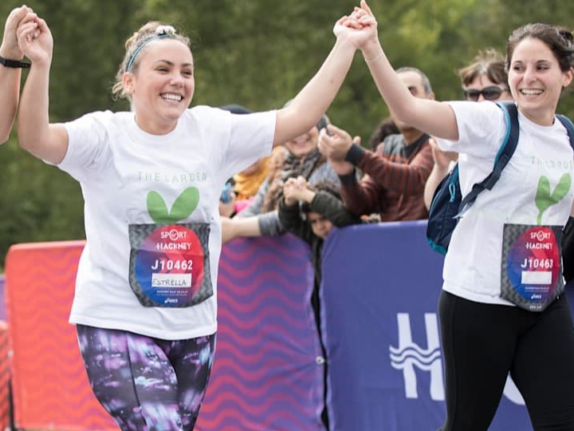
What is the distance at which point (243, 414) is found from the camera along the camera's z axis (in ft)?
28.2

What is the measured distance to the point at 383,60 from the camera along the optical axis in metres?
5.19

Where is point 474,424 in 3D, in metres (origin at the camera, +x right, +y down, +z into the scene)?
(0.69, 0.77, 5.62)

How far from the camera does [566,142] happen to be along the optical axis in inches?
224

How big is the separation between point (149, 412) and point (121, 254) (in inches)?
22.1

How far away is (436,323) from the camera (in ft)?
24.8

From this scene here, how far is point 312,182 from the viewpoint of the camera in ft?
27.1

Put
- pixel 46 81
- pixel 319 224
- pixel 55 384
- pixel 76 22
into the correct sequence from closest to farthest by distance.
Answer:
1. pixel 46 81
2. pixel 319 224
3. pixel 55 384
4. pixel 76 22

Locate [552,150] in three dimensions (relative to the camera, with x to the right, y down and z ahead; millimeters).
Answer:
(971, -237, 5638)

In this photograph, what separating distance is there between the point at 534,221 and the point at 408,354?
7.33 ft

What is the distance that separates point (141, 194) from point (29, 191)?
31.6m

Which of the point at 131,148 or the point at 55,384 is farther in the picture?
the point at 55,384

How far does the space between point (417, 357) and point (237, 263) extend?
1407 mm

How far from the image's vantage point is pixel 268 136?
5.50 metres

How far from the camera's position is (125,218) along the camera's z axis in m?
5.27

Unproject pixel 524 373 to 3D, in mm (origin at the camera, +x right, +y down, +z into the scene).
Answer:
(861, 574, 5543)

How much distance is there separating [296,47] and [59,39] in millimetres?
5553

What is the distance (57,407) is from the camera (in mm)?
9988

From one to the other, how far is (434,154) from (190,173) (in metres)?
2.06

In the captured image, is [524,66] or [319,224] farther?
[319,224]

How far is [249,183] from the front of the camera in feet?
30.7

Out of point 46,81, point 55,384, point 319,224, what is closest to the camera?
point 46,81

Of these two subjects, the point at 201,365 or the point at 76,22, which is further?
the point at 76,22
